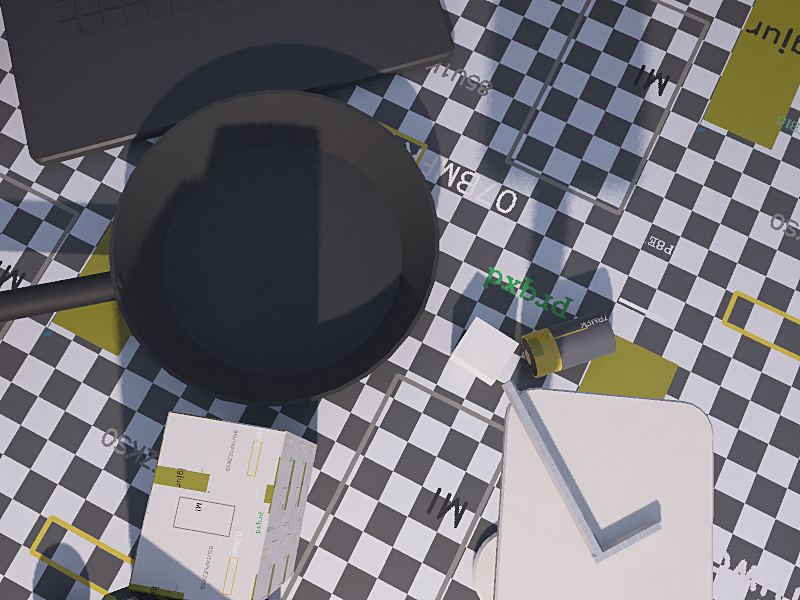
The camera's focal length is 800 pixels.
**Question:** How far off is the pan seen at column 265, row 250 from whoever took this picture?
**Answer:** Roughly 24 inches.

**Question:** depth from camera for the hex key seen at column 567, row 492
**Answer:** Somewhere near 13 inches.

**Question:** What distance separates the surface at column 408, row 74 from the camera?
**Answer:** Its depth is about 26 inches.

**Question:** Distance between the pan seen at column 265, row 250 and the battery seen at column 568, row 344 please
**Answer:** I'd say 9 inches.

